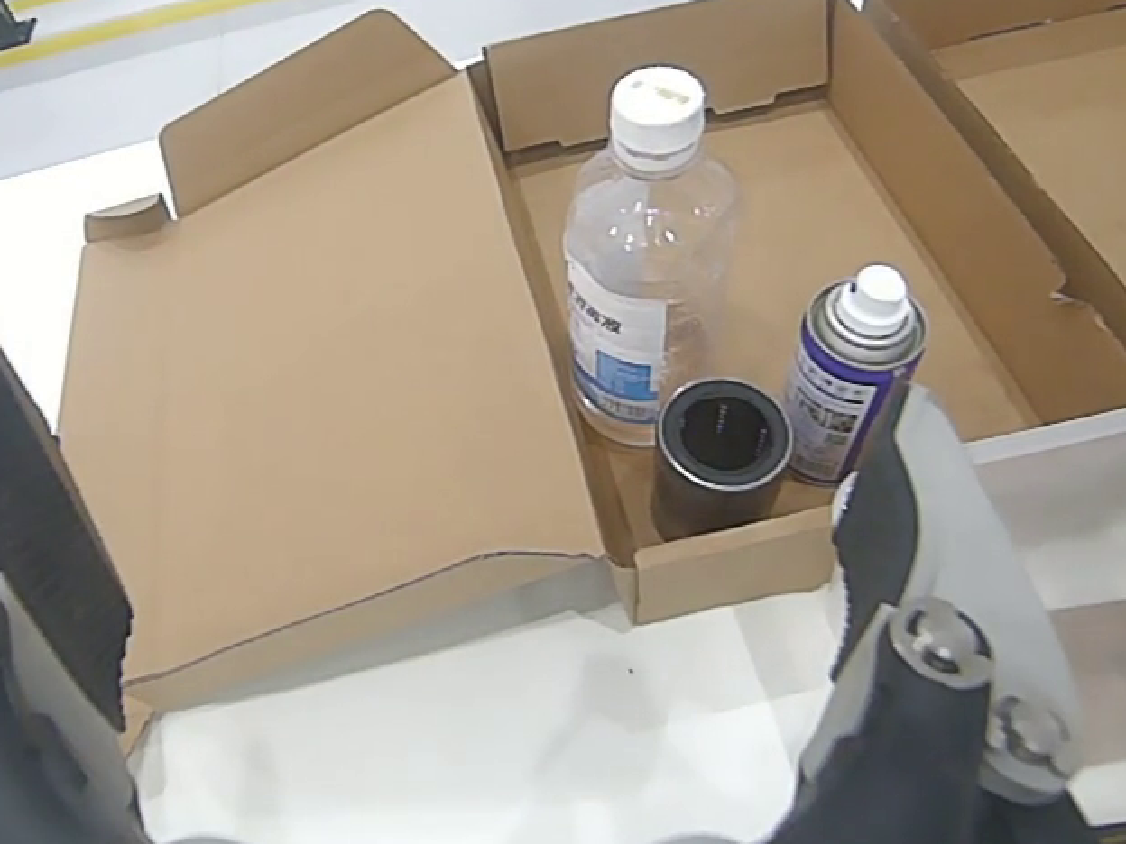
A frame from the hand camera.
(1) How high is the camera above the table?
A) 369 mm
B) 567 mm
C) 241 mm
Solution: A) 369 mm
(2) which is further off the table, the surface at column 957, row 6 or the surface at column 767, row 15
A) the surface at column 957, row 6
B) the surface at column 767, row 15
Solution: B) the surface at column 767, row 15
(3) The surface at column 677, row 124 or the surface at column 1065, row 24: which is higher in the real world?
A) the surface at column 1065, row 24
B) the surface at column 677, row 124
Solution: B) the surface at column 677, row 124
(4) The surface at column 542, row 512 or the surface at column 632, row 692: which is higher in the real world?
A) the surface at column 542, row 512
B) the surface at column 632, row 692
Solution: A) the surface at column 542, row 512
